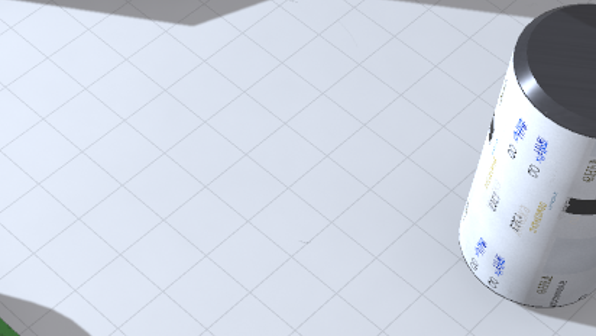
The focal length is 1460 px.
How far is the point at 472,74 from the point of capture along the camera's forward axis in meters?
0.698

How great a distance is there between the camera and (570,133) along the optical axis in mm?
529

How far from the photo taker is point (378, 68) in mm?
695

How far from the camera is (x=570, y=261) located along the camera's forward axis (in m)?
0.588
